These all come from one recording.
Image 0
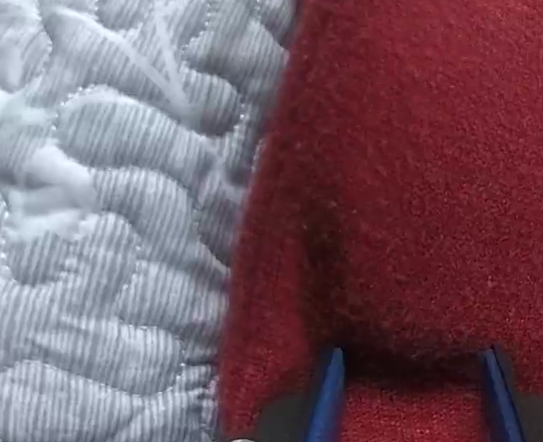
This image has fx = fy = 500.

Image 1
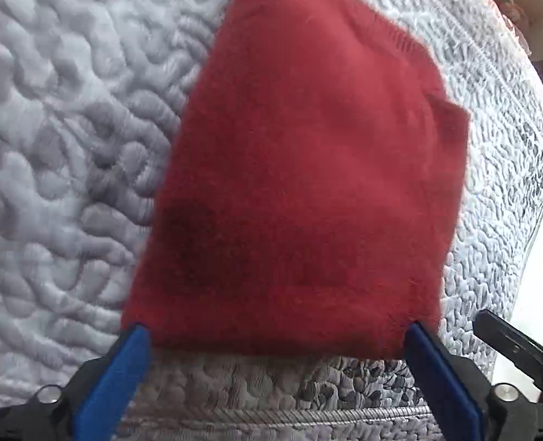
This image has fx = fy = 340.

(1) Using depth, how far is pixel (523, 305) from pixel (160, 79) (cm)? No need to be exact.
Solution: approx. 74 cm
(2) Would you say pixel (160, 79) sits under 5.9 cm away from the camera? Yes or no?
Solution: no
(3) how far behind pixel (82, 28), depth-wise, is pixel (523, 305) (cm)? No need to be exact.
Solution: approx. 43 cm
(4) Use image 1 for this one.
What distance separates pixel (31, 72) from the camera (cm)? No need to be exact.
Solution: approx. 10 cm
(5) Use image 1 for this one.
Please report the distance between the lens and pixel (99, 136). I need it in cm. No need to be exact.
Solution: approx. 13 cm
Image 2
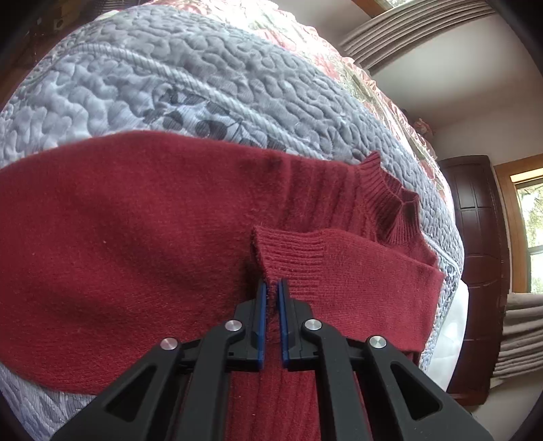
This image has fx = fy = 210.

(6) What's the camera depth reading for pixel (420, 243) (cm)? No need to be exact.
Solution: approx. 27 cm
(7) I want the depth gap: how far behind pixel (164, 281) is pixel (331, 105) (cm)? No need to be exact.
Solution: approx. 11 cm
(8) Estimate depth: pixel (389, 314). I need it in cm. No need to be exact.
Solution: approx. 23 cm
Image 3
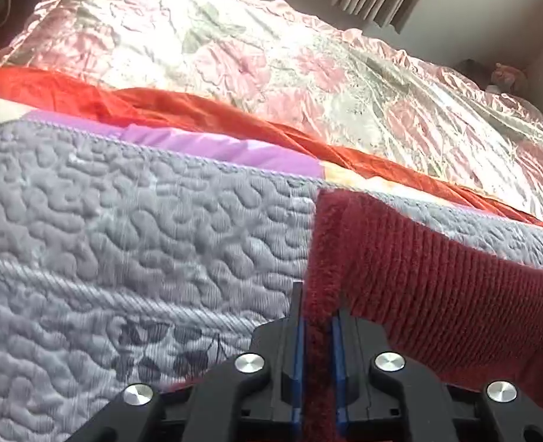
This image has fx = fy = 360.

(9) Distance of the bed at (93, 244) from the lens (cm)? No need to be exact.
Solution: approx. 25 cm
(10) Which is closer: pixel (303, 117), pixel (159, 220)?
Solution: pixel (159, 220)
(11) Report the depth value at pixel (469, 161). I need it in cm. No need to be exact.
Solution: approx. 90 cm
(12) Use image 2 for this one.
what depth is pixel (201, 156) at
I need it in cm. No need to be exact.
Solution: approx. 14 cm
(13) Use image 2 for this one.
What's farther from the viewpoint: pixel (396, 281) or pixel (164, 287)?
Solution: pixel (396, 281)
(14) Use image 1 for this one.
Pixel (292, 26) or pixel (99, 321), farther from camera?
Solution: pixel (292, 26)
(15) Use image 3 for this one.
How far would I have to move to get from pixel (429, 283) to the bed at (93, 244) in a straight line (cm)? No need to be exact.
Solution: approx. 23 cm
